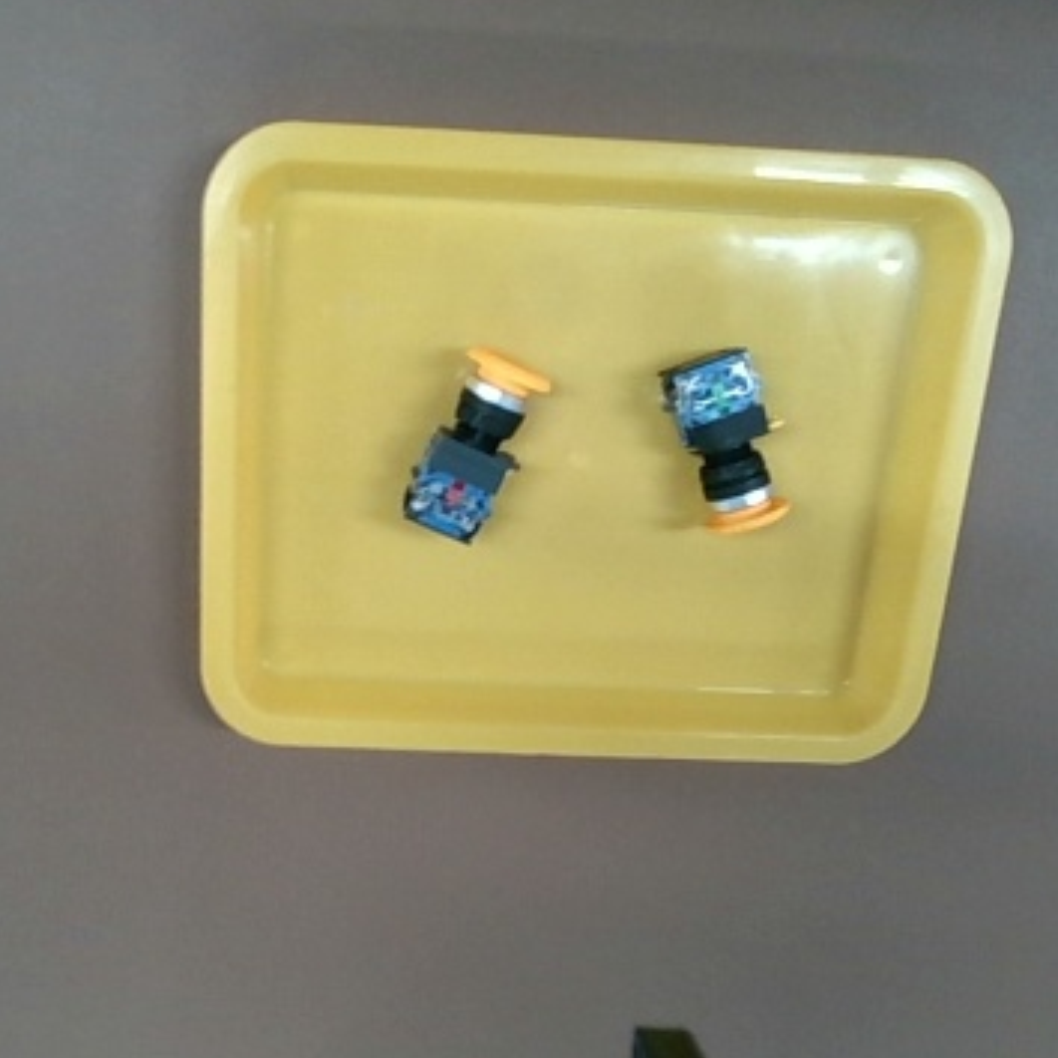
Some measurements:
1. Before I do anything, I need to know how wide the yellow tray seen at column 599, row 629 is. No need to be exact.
The yellow tray seen at column 599, row 629: about 0.34 m.
